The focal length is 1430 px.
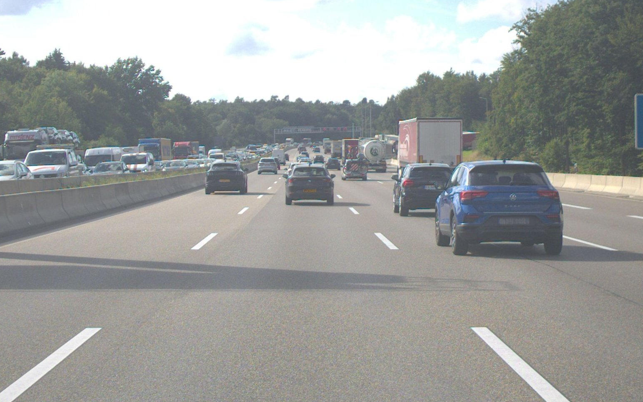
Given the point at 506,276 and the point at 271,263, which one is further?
the point at 271,263

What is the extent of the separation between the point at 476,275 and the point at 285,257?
15.3 ft

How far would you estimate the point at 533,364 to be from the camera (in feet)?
35.8

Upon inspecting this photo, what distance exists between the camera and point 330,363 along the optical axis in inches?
429

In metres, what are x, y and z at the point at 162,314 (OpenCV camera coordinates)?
(-1.60, 1.13, 14.42)

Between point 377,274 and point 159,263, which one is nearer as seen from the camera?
point 377,274

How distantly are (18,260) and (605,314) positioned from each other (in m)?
10.7

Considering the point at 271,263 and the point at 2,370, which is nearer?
the point at 2,370

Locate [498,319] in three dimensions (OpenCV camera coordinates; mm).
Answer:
(1738, 1148, 14035)

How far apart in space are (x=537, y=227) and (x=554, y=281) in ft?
11.1

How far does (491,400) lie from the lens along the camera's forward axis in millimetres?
9214

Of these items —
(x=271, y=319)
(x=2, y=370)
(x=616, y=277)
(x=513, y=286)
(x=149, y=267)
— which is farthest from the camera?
(x=149, y=267)

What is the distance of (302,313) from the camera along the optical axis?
14536 mm

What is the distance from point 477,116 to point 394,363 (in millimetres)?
68236

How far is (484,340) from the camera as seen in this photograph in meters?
12.4

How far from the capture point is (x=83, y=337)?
12.6m

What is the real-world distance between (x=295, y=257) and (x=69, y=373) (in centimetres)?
1274

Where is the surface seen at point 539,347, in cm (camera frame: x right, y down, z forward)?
(181, 120, 1185)

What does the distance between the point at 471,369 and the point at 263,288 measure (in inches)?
272

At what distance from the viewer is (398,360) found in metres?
11.1

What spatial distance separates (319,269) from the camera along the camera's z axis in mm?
20396

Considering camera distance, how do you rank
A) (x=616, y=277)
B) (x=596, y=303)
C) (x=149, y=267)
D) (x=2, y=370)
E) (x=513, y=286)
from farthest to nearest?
(x=149, y=267), (x=616, y=277), (x=513, y=286), (x=596, y=303), (x=2, y=370)

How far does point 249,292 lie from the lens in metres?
16.9
